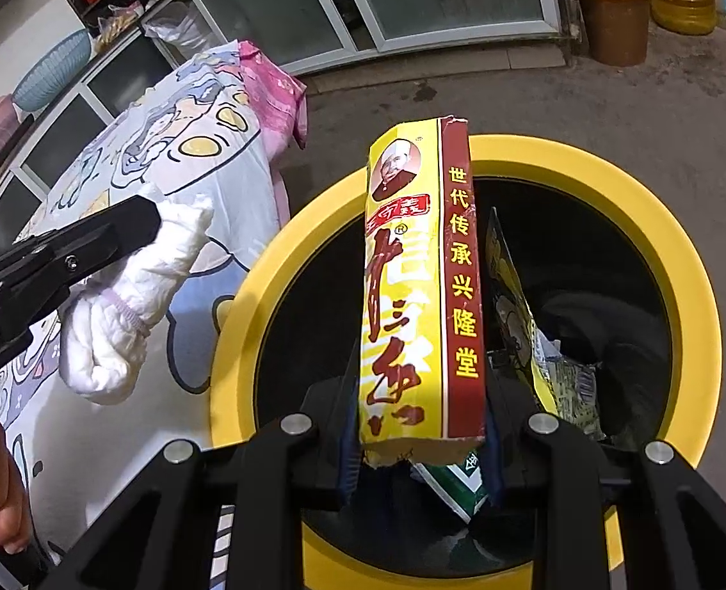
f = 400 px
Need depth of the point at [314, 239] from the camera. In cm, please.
26.9 cm

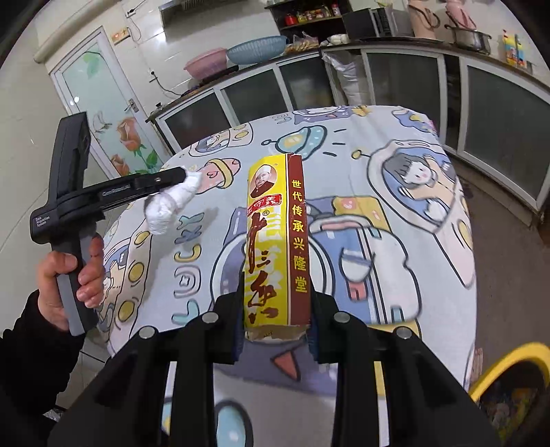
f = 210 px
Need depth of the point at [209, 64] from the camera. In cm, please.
115.1 cm

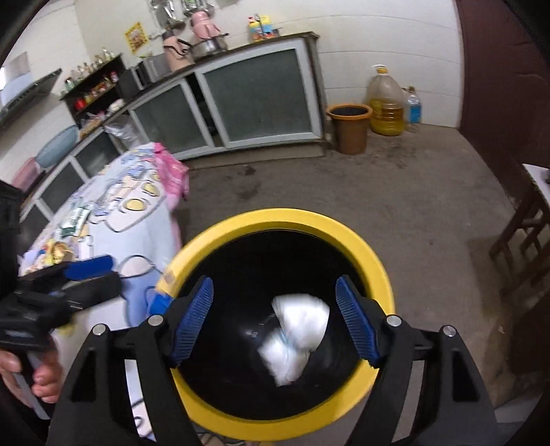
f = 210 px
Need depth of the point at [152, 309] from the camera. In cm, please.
18.3 cm

